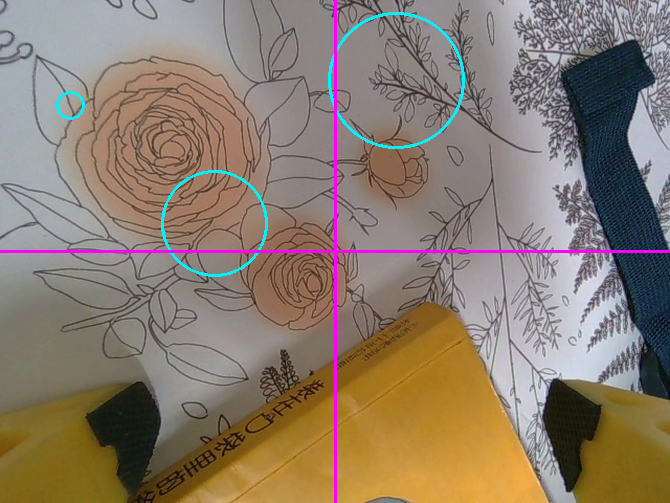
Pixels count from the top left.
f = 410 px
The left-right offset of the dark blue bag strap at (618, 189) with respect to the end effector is 9.9 cm to the right.
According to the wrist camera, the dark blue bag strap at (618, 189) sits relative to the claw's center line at 2.9 cm up.
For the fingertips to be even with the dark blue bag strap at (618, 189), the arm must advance 7.2 cm.
